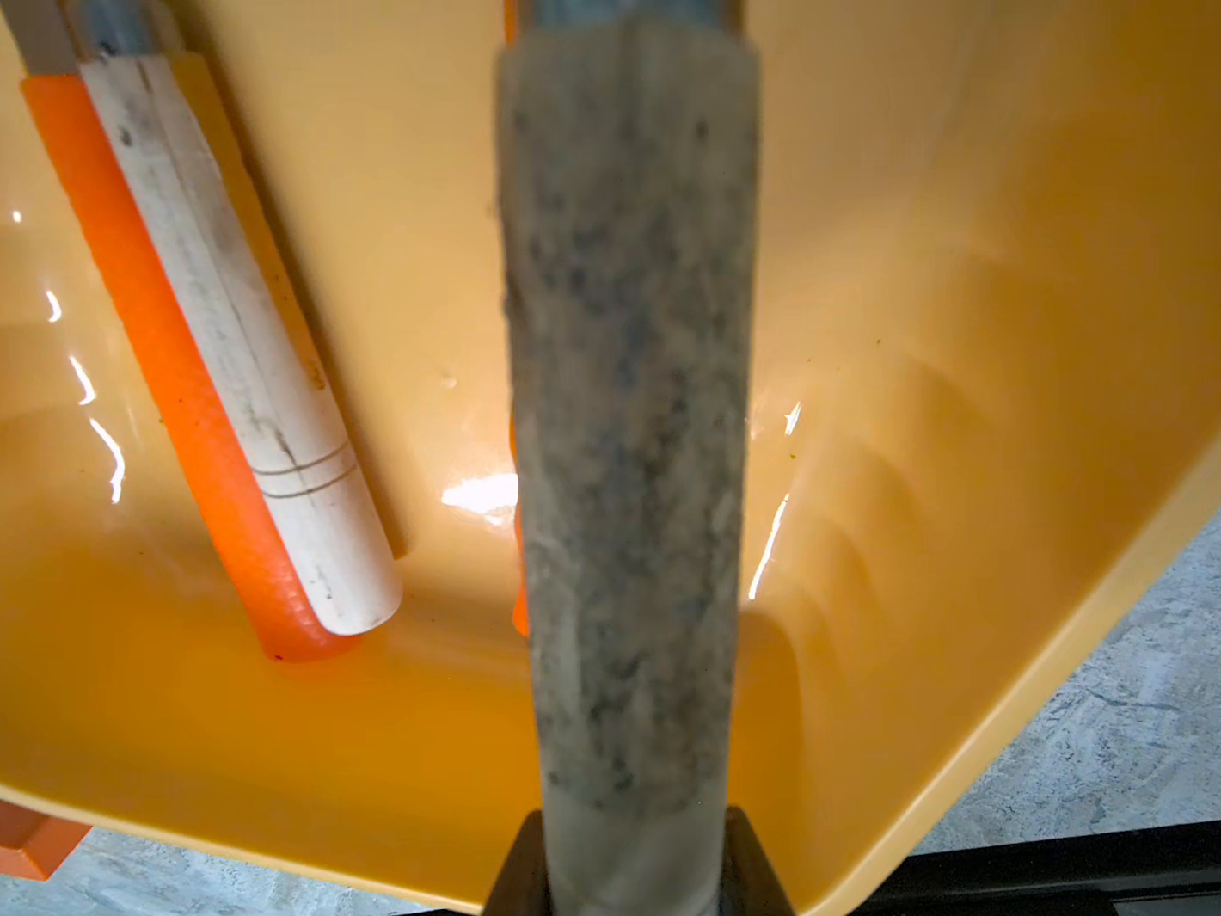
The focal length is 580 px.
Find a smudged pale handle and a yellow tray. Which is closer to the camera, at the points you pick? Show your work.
Smudged pale handle: pixel (266, 374), depth ≈ 13.2 cm
Yellow tray: pixel (977, 525), depth ≈ 10.6 cm
Depths: 10.6 < 13.2
Closer to the camera: yellow tray
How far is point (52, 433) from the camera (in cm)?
15.7
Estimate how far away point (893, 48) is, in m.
0.106
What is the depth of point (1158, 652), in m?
0.178
